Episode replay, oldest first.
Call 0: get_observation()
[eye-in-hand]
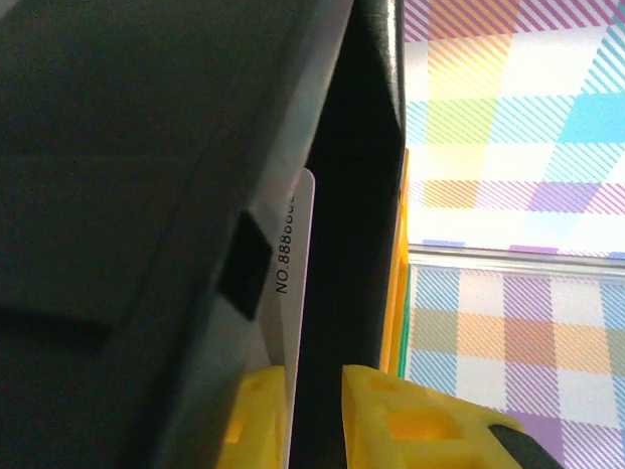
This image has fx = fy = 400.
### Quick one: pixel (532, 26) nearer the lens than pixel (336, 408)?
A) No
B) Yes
A) No

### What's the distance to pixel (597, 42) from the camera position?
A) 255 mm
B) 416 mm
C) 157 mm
B) 416 mm

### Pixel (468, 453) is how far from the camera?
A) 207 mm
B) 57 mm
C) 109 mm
B) 57 mm

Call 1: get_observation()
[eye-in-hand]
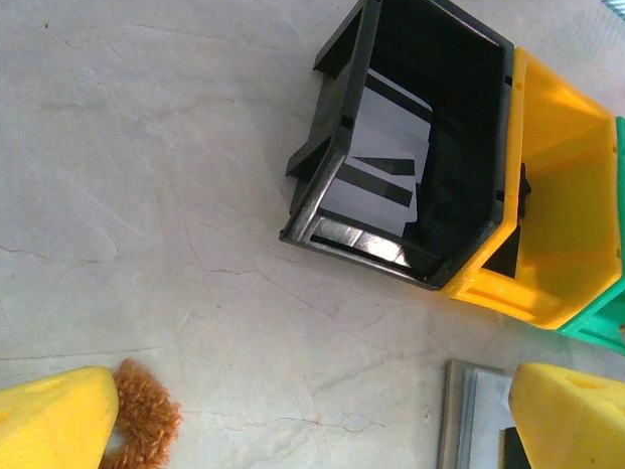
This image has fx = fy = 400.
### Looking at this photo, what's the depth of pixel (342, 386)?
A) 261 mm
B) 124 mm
A) 261 mm

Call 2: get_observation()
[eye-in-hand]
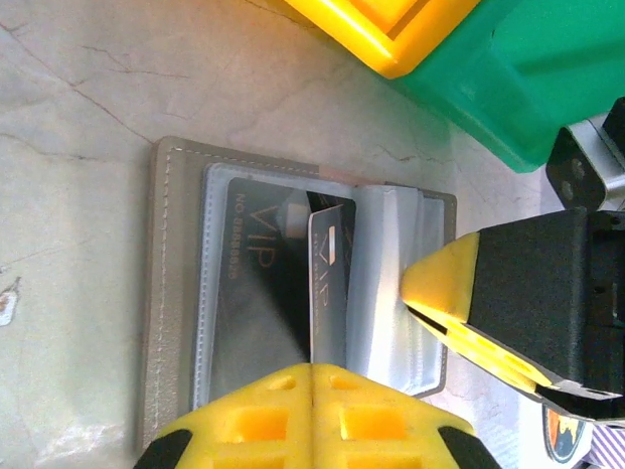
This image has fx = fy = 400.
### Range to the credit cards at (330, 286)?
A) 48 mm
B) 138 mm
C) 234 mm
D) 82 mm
B) 138 mm

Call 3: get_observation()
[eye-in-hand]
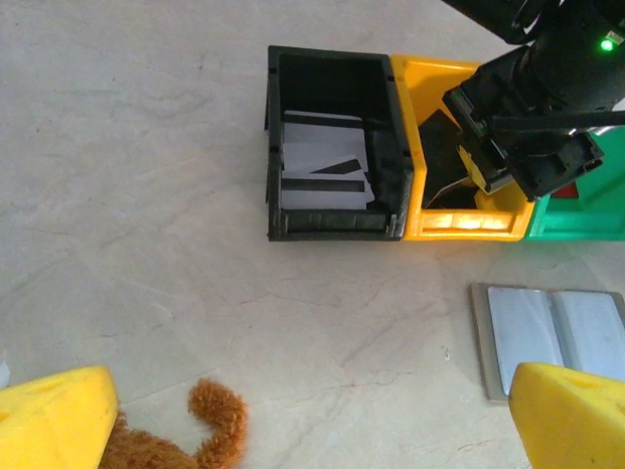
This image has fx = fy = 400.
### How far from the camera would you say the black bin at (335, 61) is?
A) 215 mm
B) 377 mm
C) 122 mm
B) 377 mm

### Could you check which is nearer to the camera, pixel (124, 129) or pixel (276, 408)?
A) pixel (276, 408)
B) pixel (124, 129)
A) pixel (276, 408)

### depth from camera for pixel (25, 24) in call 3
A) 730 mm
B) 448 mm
B) 448 mm

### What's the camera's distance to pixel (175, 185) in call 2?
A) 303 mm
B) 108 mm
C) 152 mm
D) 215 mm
B) 108 mm

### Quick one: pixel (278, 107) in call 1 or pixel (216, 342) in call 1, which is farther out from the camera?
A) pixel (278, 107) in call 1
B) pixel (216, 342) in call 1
A) pixel (278, 107) in call 1

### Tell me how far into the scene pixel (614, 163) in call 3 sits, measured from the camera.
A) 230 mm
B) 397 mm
B) 397 mm

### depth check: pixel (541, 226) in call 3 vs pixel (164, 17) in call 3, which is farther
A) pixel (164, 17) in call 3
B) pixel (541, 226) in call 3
A) pixel (164, 17) in call 3

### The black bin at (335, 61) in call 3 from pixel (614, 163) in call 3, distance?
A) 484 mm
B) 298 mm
B) 298 mm

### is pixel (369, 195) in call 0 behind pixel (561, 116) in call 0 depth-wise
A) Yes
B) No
B) No

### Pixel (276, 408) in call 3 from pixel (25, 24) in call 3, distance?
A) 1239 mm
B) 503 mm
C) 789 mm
B) 503 mm

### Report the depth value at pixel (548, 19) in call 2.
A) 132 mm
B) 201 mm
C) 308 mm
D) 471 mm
B) 201 mm

